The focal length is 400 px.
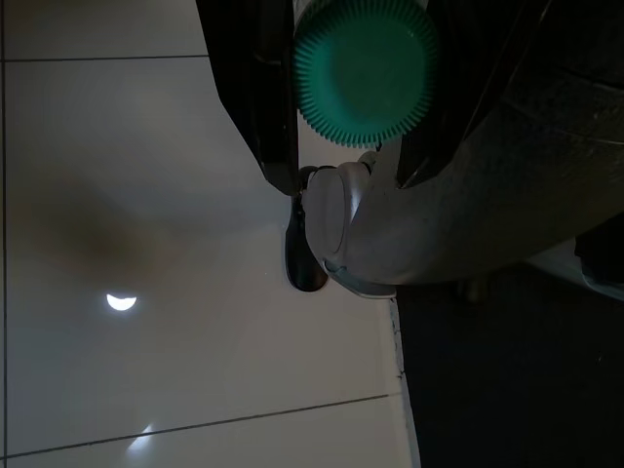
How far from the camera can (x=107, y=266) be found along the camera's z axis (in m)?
0.528

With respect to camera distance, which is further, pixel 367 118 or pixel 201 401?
pixel 201 401

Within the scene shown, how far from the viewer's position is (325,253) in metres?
0.302

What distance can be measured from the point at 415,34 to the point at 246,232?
0.503 metres

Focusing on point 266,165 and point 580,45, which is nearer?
point 580,45

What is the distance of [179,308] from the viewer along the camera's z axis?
0.534 metres

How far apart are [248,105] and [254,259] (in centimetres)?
49.5

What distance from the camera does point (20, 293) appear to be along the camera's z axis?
20.39 inches

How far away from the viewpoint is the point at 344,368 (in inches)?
22.21

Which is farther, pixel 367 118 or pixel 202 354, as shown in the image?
pixel 202 354

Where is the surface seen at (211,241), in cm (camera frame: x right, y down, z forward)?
(-14.0, 1.6, 54.8)

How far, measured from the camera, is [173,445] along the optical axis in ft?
1.716

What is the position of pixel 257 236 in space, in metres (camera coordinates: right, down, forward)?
(-0.076, 0.010, 0.554)

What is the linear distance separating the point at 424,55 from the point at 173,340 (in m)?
0.536

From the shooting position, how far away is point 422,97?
0.075 meters

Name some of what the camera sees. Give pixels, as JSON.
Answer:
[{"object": "green ribbed cap", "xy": [365, 58]}]

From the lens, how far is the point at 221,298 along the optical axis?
1.788ft
